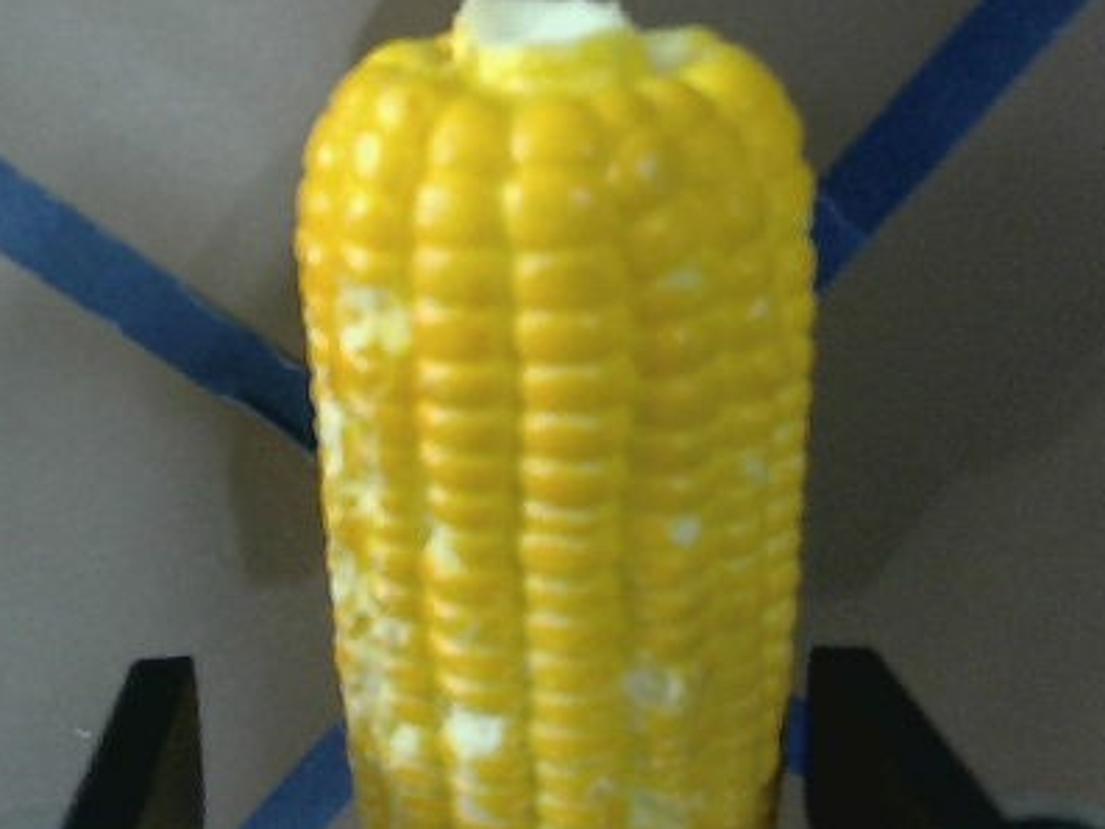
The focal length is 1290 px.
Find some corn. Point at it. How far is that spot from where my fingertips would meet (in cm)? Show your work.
Where the fingertips would meet: pixel (497, 707), depth ≈ 16.0 cm
Corn: pixel (552, 204), depth ≈ 10.3 cm
Ahead = object depth - fingertip depth = 10.3 - 16.0 = -5.7 cm
Right of the fingertips ≈ 0.0 cm
Down from the fingertips ≈ -6.1 cm
Distance = √(ahead² + right² + down²) = √((-5.7)² + 0.0² + (-6.1)²) = 8.3 cm
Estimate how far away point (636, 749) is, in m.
0.12
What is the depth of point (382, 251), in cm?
10.9
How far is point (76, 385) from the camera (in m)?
0.16
